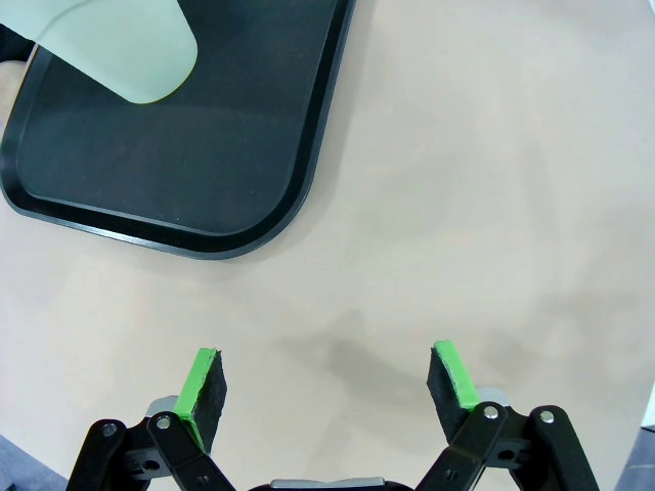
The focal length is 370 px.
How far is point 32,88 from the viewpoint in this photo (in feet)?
0.719

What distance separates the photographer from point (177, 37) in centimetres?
18.2

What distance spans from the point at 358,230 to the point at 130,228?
14.0 cm

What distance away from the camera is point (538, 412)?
0.277 feet

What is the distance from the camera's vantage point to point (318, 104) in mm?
207

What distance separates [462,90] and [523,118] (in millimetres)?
46

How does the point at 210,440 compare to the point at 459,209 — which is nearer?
the point at 210,440

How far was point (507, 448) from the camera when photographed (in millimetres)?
84

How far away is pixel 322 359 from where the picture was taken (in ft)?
0.674

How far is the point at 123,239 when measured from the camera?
7.96 inches

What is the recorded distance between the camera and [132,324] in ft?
0.690

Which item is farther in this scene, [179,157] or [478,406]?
[179,157]

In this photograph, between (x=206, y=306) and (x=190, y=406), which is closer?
(x=190, y=406)

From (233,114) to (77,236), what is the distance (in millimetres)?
137

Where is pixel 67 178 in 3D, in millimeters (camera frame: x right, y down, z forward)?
(-187, -52, 217)

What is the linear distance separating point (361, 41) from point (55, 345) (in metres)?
0.301

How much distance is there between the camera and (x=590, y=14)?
214 mm

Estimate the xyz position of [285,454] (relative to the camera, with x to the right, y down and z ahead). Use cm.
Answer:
(-2.6, 12.4, 20.3)

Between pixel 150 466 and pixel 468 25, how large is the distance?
0.975 ft

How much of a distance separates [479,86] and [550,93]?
57 millimetres

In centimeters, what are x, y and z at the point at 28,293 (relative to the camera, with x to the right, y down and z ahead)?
(-22.7, 3.2, 21.5)
